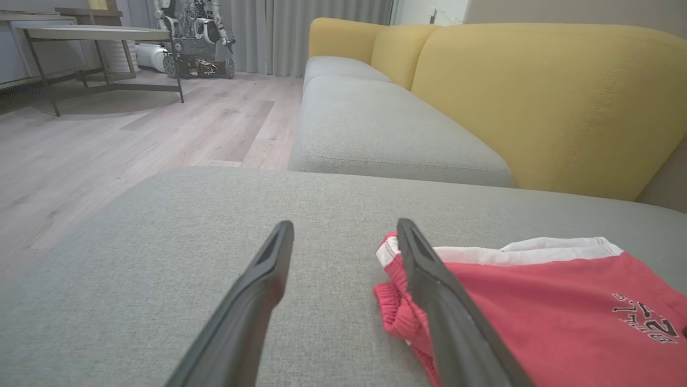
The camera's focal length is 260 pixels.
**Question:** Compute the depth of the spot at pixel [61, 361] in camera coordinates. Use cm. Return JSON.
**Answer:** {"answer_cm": 16.1}

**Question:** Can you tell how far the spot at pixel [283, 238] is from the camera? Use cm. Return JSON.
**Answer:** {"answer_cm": 9.1}

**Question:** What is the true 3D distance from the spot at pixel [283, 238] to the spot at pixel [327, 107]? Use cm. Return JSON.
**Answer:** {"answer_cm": 79.4}

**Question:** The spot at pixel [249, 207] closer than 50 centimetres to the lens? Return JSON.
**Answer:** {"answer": true}

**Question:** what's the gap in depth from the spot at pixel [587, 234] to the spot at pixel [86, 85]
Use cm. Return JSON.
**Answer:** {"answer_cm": 163.4}

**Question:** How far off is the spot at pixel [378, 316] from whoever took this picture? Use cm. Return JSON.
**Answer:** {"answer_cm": 20.8}

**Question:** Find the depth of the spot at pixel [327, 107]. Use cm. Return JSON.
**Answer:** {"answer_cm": 81.9}

